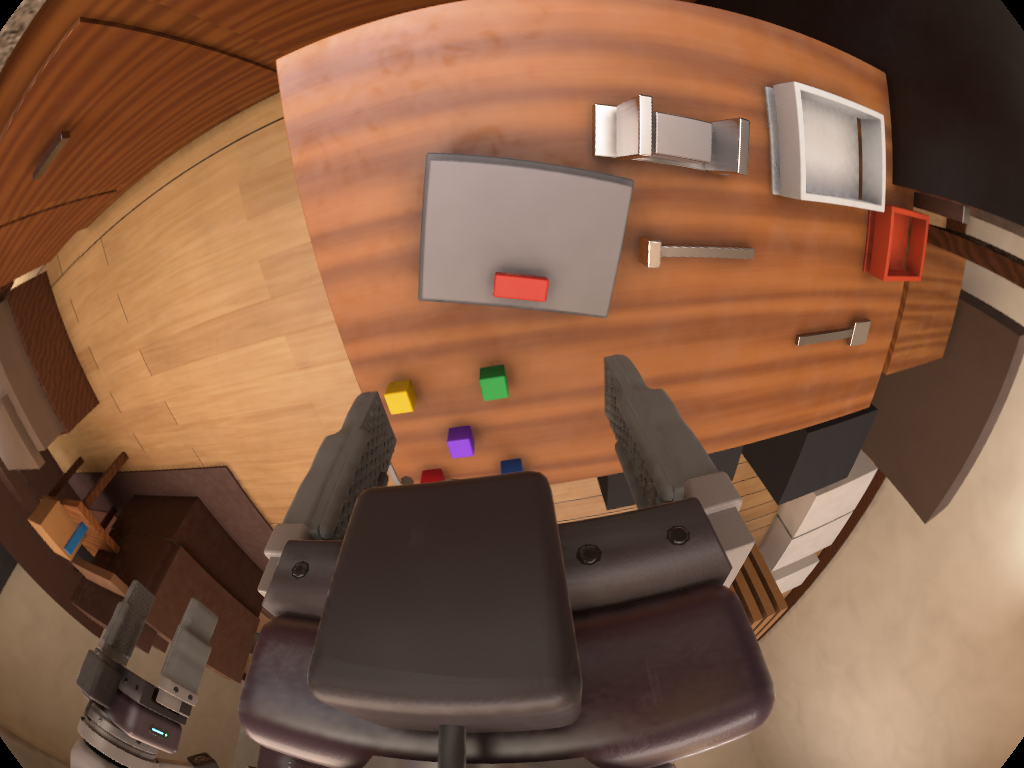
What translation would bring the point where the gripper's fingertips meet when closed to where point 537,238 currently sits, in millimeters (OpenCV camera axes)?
(27, -115, 104)

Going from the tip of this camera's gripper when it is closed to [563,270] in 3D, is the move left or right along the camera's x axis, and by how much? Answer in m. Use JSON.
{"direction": "right", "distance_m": 0.047}

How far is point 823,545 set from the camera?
1.83 metres

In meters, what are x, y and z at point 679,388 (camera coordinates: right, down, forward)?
(0.197, 0.005, 0.412)

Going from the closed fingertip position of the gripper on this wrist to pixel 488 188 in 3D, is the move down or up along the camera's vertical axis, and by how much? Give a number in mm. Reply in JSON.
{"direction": "up", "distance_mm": 146}

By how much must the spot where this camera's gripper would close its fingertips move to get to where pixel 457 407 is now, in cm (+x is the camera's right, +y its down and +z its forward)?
(-5.2, 1.8, 25.1)

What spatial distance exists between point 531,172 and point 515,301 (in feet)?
0.33

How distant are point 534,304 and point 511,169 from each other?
0.11 metres

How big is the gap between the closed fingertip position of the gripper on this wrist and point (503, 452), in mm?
297

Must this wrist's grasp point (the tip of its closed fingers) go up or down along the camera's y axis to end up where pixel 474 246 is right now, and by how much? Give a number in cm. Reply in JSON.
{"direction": "up", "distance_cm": 10.9}

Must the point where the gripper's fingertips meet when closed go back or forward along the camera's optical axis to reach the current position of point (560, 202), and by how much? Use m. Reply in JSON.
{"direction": "forward", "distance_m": 0.091}

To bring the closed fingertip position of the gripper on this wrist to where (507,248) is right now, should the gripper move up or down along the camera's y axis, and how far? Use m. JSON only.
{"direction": "up", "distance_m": 0.108}

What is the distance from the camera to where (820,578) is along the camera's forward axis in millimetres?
2322

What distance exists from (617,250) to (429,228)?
0.468 feet

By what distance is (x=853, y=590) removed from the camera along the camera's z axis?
184.9 cm

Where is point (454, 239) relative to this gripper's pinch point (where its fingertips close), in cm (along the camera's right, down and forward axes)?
(-3.4, -11.3, 10.1)

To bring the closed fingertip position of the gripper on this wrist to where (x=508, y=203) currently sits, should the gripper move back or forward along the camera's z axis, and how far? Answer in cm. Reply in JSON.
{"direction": "forward", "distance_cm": 9.0}

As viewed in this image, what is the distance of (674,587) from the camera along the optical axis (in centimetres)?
5.4

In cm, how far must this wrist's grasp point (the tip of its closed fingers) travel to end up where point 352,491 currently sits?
6.9

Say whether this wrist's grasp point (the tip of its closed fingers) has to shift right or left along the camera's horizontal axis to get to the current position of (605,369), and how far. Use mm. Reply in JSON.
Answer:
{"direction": "right", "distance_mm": 45}
